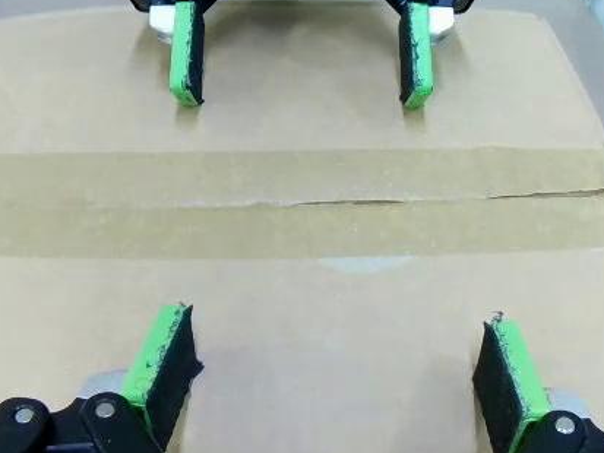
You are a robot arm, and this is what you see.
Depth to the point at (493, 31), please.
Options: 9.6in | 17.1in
9.6in
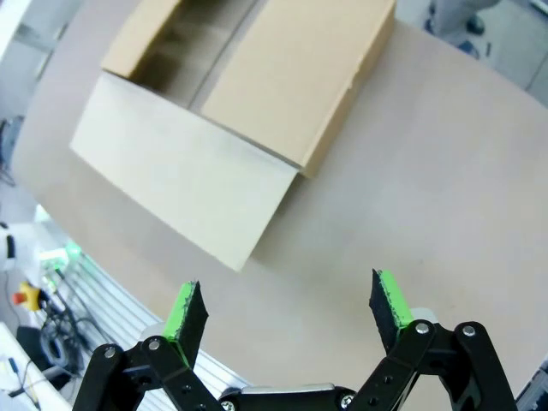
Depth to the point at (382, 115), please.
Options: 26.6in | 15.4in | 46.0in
15.4in
